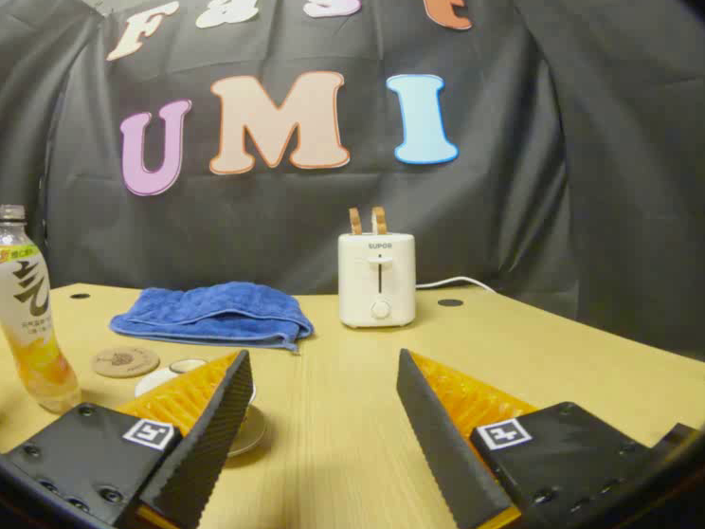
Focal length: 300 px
How broad is the white toaster in cm? A rough figure will do. Don't use digits. Answer: Thirteen centimetres.
Do you think the round brown coaster or the folded blue towel is closer to the camera? Answer: The round brown coaster.
